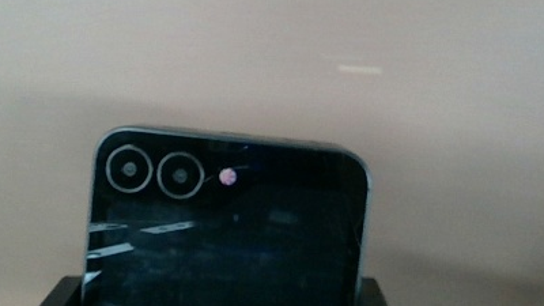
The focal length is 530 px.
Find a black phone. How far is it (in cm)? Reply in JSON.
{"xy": [222, 280], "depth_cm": 13.5}
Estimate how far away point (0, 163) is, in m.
0.219
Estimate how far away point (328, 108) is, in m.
0.223
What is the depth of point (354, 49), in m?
0.221
